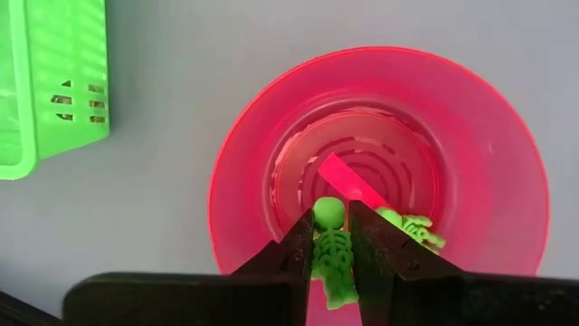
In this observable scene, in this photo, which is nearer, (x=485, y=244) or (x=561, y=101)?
(x=485, y=244)

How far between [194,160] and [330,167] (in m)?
0.070

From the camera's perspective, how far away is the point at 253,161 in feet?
0.424

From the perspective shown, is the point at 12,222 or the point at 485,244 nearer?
the point at 485,244

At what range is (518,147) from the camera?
98mm

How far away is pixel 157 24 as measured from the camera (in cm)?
14.5

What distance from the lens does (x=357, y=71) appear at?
0.364ft

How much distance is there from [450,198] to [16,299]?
0.244 metres

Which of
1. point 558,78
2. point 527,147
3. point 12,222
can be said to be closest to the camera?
point 527,147

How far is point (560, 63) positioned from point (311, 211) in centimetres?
14.1

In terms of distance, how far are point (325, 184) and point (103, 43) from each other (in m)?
0.128

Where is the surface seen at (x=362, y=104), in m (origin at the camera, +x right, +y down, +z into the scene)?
(0.032, -0.028, 0.135)

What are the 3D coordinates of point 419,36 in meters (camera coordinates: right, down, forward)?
(0.061, -0.062, 0.139)

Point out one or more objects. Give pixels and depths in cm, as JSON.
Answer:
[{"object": "pink bowl", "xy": [489, 155], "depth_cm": 11.1}]

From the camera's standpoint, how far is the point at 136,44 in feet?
0.483

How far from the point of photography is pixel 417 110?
0.128 m

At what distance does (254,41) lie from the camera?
0.472ft

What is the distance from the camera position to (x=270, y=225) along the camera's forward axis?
0.142 meters
